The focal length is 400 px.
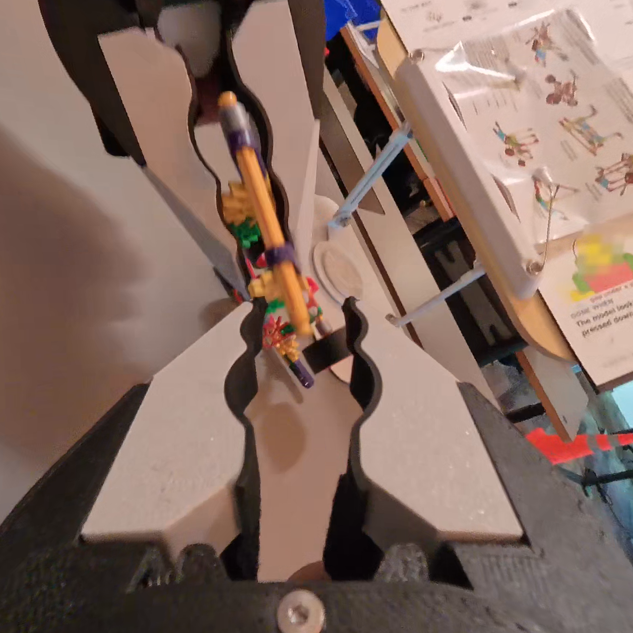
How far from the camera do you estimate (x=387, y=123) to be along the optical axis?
6.398ft

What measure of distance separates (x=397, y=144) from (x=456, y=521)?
374 mm

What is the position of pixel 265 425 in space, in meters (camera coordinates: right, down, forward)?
(-0.037, 0.079, 0.278)

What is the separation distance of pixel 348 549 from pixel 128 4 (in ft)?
1.004

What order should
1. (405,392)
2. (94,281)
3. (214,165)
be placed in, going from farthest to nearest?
(214,165) > (94,281) > (405,392)

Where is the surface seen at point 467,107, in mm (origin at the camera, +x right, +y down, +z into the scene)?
(115, -159, 323)

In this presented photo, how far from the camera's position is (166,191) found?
15.3cm

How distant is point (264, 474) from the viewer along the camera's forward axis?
257 mm

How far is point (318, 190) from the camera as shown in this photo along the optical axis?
515 millimetres

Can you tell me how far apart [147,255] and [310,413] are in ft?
0.556

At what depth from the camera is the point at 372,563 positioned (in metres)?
0.260

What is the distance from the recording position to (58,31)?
0.435ft

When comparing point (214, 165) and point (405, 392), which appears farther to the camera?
point (214, 165)

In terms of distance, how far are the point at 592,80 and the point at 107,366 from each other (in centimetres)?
41.7

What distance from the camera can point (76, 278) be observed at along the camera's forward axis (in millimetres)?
230

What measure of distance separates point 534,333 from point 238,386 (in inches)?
10.16

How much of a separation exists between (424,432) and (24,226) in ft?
0.805

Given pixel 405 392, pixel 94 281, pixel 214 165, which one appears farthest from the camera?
pixel 214 165

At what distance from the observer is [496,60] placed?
34.6cm

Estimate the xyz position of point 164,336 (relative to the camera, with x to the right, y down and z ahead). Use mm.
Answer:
(-98, 14, 254)

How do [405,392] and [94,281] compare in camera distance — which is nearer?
[405,392]

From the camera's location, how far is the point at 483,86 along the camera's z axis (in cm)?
33.4
